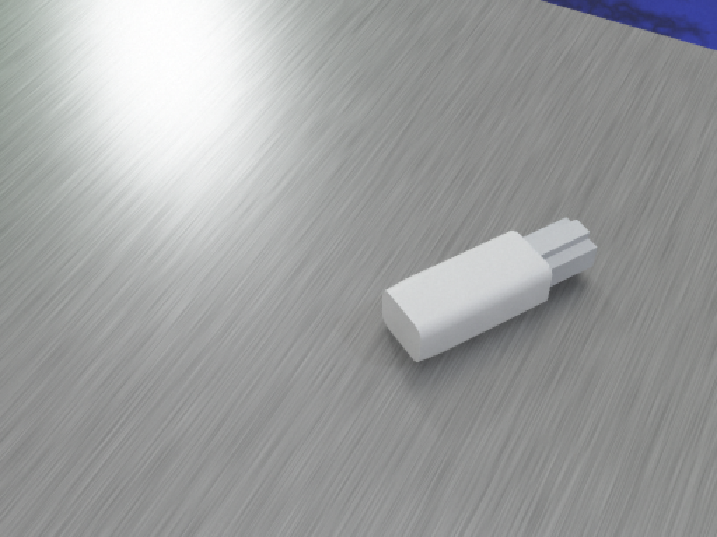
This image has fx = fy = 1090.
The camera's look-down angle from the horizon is 48 deg.
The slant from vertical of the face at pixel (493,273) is 90 deg.
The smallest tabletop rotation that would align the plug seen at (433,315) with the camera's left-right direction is 31 deg.
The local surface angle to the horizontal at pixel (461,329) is 89 deg.
